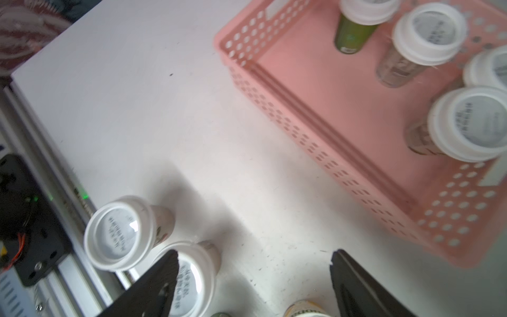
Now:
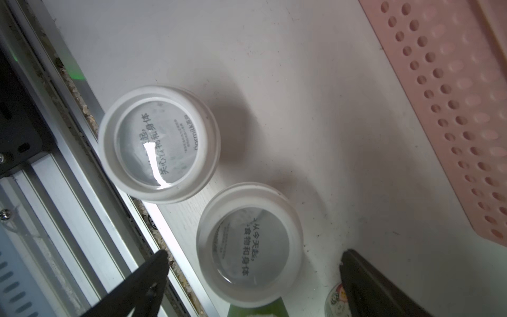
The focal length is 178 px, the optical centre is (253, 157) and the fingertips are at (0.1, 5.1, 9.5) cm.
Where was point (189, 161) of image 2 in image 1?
[136, 238]
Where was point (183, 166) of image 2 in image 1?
[133, 243]
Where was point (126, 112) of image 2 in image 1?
[99, 219]
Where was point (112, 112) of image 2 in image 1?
[92, 220]
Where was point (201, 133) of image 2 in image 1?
[137, 222]
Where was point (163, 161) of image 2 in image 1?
[122, 242]
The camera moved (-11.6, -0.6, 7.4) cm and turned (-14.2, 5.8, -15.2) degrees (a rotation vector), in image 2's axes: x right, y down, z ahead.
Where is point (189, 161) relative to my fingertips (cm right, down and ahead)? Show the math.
In image 1: (136, 238)
Lens distortion: small
With the camera's turn undone = (136, 238) rotated by (14.2, -5.8, 15.2) degrees = (104, 158)
Disparity in x = 104 - 189 = -85 px
Pixels from centre = 104 - 253 = -149 px
Depth = (focal length * move right - pixels from centre * move ahead) / disparity = (178 * (-11.6) - (-149) * 7.4) / (-85) = (-2064.8 - (-1102.6)) / (-85) = -962.2 / (-85) = 11.3 cm
Right of the camera = (x - centre x) * depth / focal length = (189 - 253) * 11.3 / 178 = -4.1 cm
Down from the camera = (y - centre y) * depth / focal length = (161 - 157) * 11.3 / 178 = 0.3 cm
From the fingertips = (right, down, depth) - fingertips = (-4.1, 0.3, 11.3) - (0.1, 5.1, 9.5) = (-4.2, -4.8, 1.8) cm
Would the fingertips close on that exact spot? no
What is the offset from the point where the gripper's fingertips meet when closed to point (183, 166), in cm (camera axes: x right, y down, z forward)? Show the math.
In image 1: (133, 243)
Lens distortion: small
With the camera's turn undone = (133, 243) rotated by (14.2, -5.8, 15.2) degrees = (101, 162)
Disparity in x = 101 - 183 = -82 px
Pixels from centre = 101 - 253 = -152 px
Depth = (focal length * move right - pixels from centre * move ahead) / disparity = (178 * (-11.6) - (-152) * 7.4) / (-82) = (-2064.8 - (-1124.8)) / (-82) = -940 / (-82) = 11.5 cm
Right of the camera = (x - centre x) * depth / focal length = (183 - 253) * 11.5 / 178 = -4.5 cm
Down from the camera = (y - centre y) * depth / focal length = (166 - 157) * 11.5 / 178 = 0.6 cm
From the fingertips = (right, down, depth) - fingertips = (-4.5, 0.6, 11.5) - (0.1, 5.1, 9.5) = (-4.6, -4.5, 2.0) cm
Would the fingertips close on that exact spot? no
